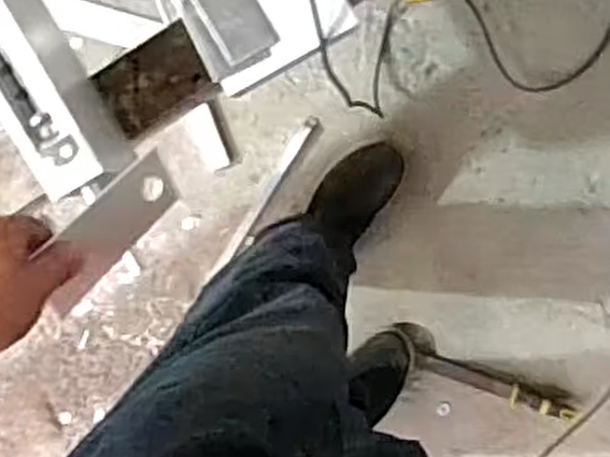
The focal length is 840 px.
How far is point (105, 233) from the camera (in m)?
0.620
